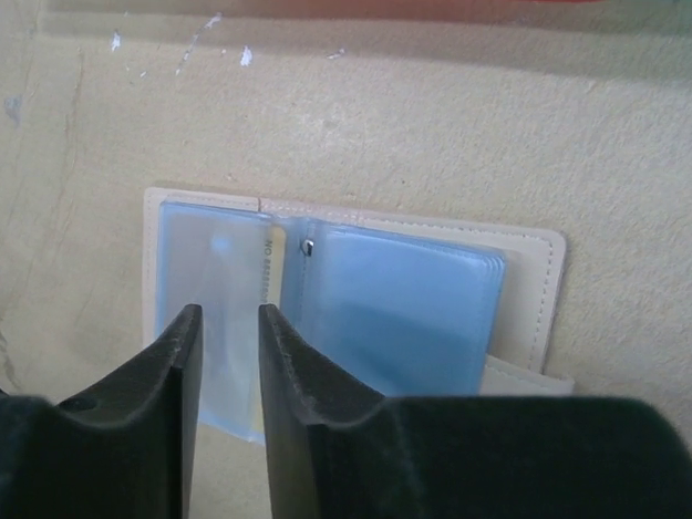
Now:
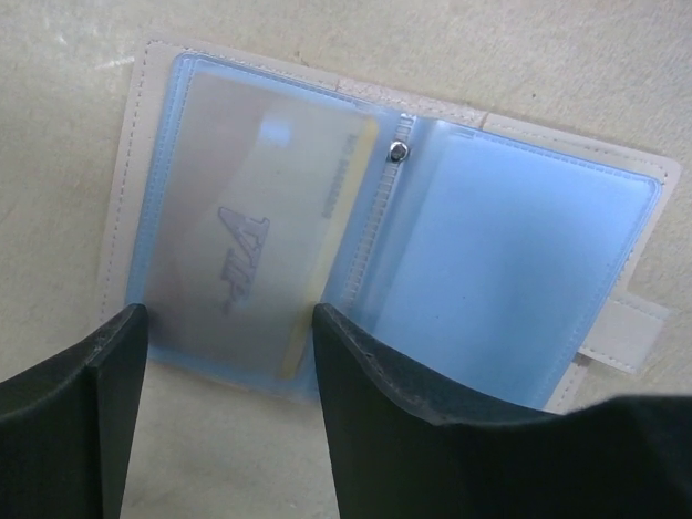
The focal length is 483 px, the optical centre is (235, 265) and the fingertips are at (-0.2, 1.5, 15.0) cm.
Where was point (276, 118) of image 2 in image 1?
[220, 235]
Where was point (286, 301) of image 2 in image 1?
[247, 362]
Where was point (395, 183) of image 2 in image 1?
[307, 272]
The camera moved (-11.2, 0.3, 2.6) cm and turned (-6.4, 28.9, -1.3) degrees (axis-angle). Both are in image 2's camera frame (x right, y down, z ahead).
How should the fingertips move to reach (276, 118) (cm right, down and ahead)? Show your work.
Same point in image 1: (220, 235)
Lens distortion: small
Without the rotation = (220, 235) rotated by (6.4, -28.9, 1.3) degrees = (-53, 166)
Parallax in x = -53 − 276 = -329 px
Pixels from centre = -53 − 235 = -288 px
Depth = (focal length × move right − pixels from centre × move ahead) / parallax = (483 × (-11.2) − (-288) × 2.6) / (-329) = (-5409.6 − (-748.8)) / (-329) = -4660.8 / (-329) = 14.2 cm
Right of the camera = (x − centre x) × depth / focal length = (276 − 235) × 14.2 / 483 = 1.2 cm
Down from the camera = (y − centre y) × depth / focal length = (118 − 265) × 14.2 / 483 = -4.3 cm
From the fingertips = (right, down, depth) − fingertips = (1.2, -4.3, 14.2) − (-0.2, 1.5, 15.0) = (1.4, -5.8, -0.8) cm
If I closed now, would that point be between the fingertips? no
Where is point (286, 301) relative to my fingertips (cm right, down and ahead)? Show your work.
Same point in image 1: (247, 362)
Lens distortion: small
Without the rotation = (247, 362) rotated by (6.4, -28.9, 1.3) degrees = (-16, 312)
Parallax in x = -16 − 286 = -302 px
Pixels from centre = -16 − 235 = -251 px
Depth = (focal length × move right − pixels from centre × move ahead) / parallax = (483 × (-11.2) − (-251) × 2.6) / (-302) = (-5409.6 − (-652.6)) / (-302) = -4757 / (-302) = 15.8 cm
Right of the camera = (x − centre x) × depth / focal length = (286 − 235) × 15.8 / 483 = 1.7 cm
Down from the camera = (y − centre y) × depth / focal length = (301 − 265) × 15.8 / 483 = 1.2 cm
From the fingertips = (right, down, depth) − fingertips = (1.7, 1.2, 15.8) − (-0.2, 1.5, 15.0) = (1.9, -0.3, 0.8) cm
If I closed now, would that point be between the fingertips? maybe
